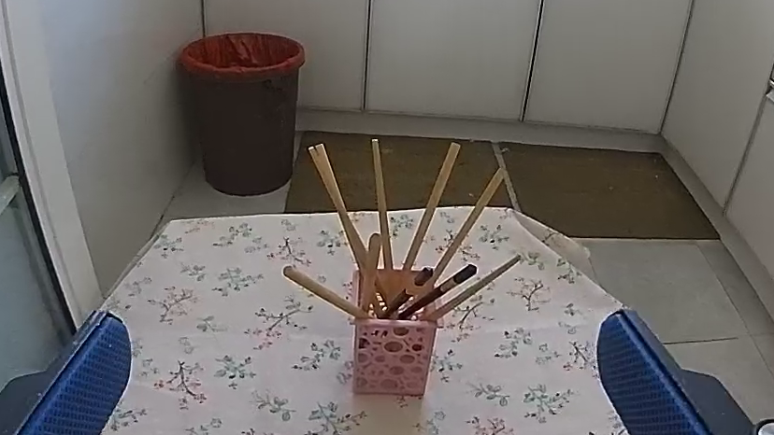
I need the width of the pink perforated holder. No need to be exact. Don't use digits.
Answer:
Three inches.
